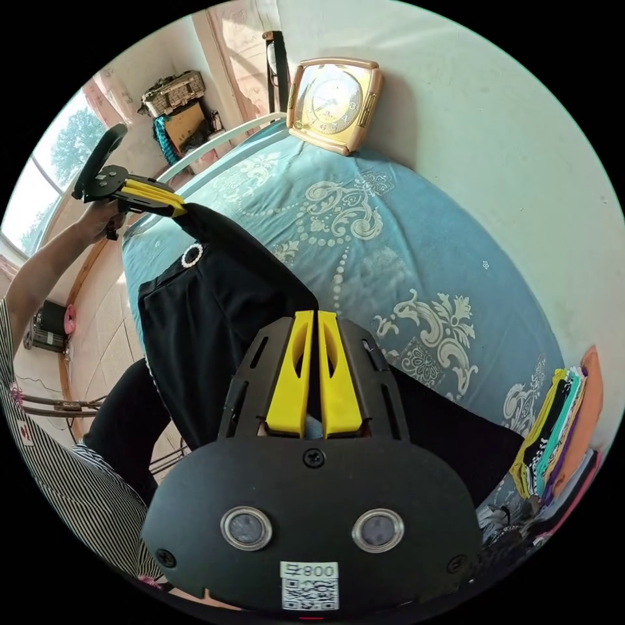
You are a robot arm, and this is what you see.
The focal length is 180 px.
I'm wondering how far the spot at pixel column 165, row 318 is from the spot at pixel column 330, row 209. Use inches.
21.3 inches.
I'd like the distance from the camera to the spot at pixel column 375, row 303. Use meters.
0.385 meters.
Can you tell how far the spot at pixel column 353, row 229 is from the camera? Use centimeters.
43.5 centimeters.
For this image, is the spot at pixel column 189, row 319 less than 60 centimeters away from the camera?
Yes.
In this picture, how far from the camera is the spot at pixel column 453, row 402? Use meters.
0.316 meters.
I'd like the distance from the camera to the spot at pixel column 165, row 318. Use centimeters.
38.8 centimeters.
